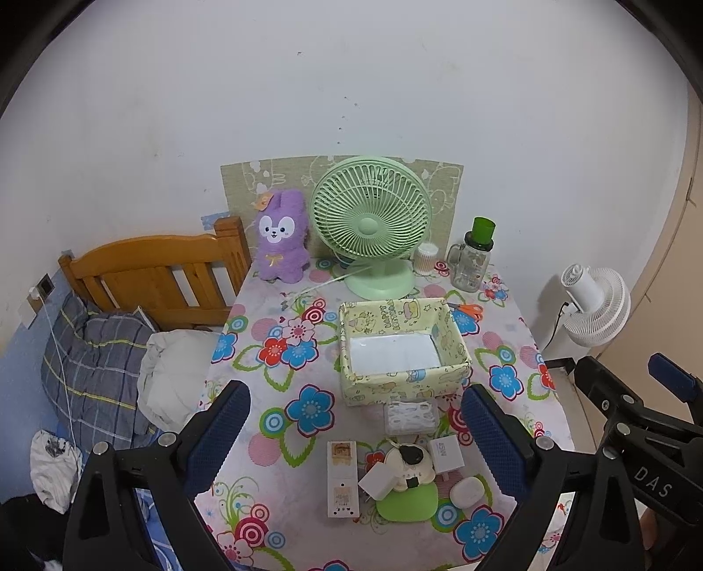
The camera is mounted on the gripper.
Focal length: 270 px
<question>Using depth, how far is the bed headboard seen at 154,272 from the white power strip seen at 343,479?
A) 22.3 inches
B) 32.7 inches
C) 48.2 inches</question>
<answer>B</answer>
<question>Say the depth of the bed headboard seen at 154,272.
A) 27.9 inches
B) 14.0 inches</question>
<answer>A</answer>
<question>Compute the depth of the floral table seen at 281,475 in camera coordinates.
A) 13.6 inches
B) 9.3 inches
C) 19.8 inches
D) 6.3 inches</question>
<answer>A</answer>
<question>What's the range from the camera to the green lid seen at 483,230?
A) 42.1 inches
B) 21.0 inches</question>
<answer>B</answer>
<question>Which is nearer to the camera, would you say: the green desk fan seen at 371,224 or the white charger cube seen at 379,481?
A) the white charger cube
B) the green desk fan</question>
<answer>A</answer>
